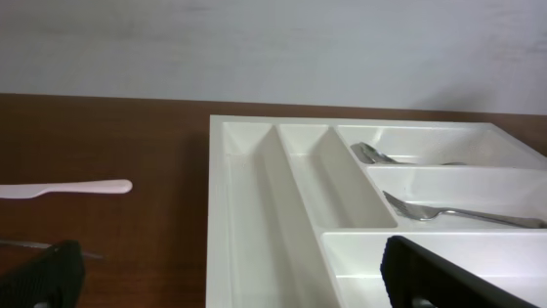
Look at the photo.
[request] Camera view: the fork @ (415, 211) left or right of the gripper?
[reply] right
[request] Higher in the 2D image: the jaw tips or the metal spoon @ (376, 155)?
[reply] the metal spoon @ (376, 155)
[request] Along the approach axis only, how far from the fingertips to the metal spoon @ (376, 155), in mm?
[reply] around 326 millimeters
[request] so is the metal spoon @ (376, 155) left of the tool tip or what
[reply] no
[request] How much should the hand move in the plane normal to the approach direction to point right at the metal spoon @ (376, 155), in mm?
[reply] right by 201 millimeters, down by 143 millimeters
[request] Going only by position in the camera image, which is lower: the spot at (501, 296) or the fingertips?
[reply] the spot at (501, 296)
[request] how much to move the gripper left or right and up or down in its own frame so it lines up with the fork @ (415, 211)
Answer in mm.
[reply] right by 211 millimeters, down by 163 millimeters
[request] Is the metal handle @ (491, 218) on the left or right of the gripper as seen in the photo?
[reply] right
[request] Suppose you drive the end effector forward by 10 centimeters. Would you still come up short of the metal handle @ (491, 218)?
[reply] yes
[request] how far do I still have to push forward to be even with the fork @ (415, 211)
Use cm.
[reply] around 22.5 centimeters
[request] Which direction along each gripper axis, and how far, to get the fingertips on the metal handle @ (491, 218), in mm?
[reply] right by 302 millimeters, down by 170 millimeters, forward by 222 millimeters
